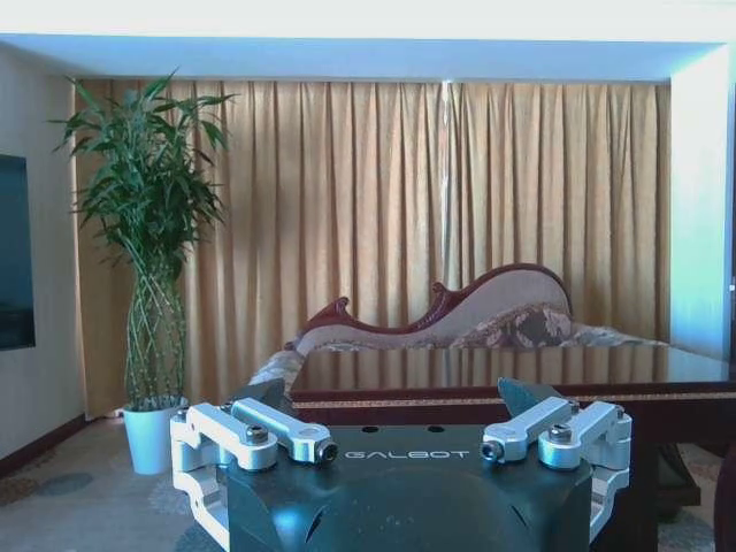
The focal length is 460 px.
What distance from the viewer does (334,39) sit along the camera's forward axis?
7.662 feet

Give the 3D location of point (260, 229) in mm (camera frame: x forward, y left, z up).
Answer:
(3127, 755, 364)

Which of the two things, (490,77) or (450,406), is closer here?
(450,406)

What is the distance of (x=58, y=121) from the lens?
103.03 inches

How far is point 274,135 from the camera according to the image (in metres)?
3.105

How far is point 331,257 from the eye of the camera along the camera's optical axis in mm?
3163

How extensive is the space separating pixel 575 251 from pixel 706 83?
48.25 inches

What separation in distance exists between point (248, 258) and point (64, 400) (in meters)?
1.482

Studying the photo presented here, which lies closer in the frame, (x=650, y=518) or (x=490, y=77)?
(x=650, y=518)

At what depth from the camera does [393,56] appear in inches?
101.84

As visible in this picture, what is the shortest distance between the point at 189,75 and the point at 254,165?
0.673 m

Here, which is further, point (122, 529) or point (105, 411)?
point (105, 411)

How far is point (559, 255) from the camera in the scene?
3.235 m

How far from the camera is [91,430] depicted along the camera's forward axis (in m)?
2.978

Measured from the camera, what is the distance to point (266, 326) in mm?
3174

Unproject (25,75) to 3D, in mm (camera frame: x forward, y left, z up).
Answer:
(2568, 1964, 1182)

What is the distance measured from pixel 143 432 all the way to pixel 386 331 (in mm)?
1402
